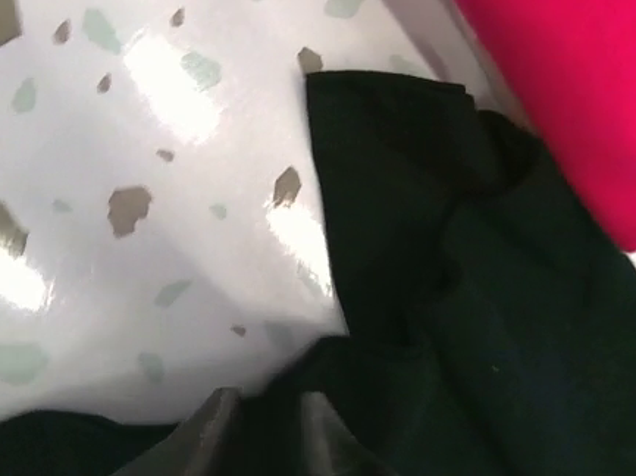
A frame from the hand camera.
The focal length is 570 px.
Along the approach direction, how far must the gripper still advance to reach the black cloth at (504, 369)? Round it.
3 centimeters

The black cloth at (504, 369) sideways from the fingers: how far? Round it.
8 centimeters right

